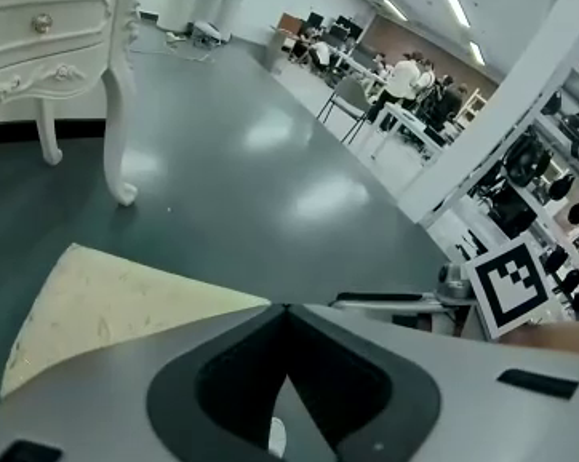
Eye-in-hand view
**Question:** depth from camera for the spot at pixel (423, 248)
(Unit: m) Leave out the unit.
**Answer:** 1.561

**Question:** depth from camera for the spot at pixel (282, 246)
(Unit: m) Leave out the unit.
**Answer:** 1.049

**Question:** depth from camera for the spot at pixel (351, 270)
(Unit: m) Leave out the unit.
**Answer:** 1.136

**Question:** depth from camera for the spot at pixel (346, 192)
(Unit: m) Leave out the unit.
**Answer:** 1.565

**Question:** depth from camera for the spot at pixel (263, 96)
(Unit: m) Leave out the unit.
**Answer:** 2.052

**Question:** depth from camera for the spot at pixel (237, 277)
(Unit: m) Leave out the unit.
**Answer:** 0.871

